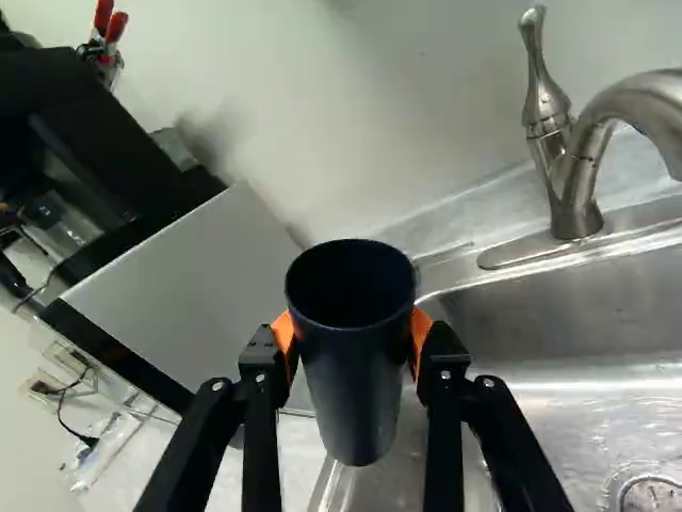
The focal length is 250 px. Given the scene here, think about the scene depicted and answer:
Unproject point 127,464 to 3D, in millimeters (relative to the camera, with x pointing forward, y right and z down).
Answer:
(584, -526, 470)

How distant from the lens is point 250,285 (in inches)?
18.42

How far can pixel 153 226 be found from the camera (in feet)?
1.31

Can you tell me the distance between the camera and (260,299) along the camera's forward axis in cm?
47.7

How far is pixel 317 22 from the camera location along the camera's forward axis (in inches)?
14.99

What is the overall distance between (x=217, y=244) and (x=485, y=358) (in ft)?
1.69

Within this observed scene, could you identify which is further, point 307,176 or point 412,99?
point 307,176

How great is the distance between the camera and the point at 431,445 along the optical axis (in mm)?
94

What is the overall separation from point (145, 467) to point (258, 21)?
91.6cm

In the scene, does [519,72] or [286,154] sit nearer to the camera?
[519,72]

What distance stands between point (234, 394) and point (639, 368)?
51.6cm

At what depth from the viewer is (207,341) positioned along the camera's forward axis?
390mm

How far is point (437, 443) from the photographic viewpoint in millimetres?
94

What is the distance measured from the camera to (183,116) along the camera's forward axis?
55.9 cm

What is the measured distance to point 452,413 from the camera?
0.10m

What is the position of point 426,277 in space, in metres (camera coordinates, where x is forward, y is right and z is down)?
(0.472, 0.142, 0.023)

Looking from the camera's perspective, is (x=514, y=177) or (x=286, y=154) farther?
(x=286, y=154)

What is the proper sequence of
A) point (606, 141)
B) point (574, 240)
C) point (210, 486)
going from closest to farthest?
point (210, 486)
point (606, 141)
point (574, 240)

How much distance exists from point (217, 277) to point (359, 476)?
0.35 meters

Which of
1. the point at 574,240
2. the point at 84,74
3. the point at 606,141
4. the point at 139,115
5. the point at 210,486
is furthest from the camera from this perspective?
the point at 139,115

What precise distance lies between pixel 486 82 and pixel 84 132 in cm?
58.9

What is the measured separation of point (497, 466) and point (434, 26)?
0.48 meters

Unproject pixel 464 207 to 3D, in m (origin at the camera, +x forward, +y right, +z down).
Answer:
(0.457, 0.205, -0.105)
